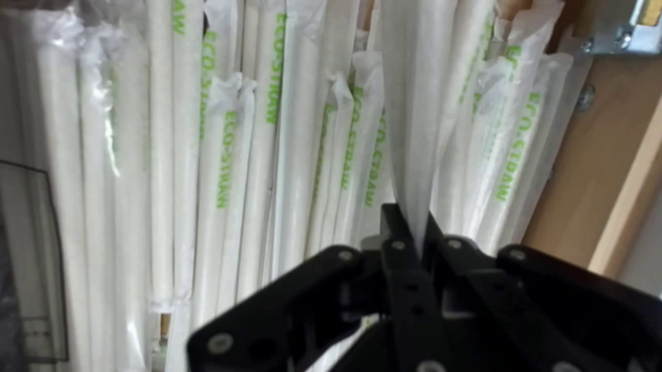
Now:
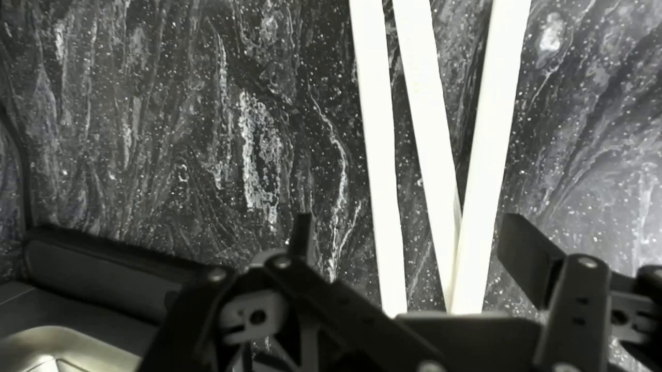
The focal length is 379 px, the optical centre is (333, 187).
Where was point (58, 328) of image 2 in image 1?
out of view
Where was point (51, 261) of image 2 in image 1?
out of view
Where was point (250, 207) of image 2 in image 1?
out of view
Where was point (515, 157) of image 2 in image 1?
out of view
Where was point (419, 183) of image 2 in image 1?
out of view
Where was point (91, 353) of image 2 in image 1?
out of view
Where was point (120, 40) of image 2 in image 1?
out of view
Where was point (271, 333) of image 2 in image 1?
on the gripper
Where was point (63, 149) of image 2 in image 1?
out of view
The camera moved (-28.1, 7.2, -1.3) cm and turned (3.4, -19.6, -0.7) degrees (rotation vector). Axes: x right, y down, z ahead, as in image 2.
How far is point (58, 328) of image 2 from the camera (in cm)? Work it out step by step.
Same point in image 1: out of view, so can't triangulate
Depth by eye ≈ 34.9 cm
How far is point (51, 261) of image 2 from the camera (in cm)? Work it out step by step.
Same point in image 1: out of view, so can't triangulate
Depth by eye ≈ 39.6 cm
